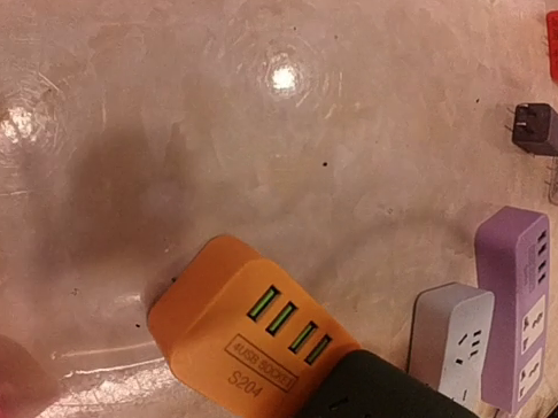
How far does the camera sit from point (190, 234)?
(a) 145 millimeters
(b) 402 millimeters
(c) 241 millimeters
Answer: a
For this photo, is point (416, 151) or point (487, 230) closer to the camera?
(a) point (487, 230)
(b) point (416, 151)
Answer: b
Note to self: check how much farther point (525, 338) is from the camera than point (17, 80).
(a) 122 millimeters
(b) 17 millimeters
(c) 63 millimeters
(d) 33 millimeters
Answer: a
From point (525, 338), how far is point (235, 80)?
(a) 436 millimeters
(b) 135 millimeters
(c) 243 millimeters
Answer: c
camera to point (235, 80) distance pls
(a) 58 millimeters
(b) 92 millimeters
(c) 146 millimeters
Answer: c
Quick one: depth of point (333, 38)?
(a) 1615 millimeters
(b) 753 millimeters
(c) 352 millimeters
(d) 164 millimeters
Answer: d
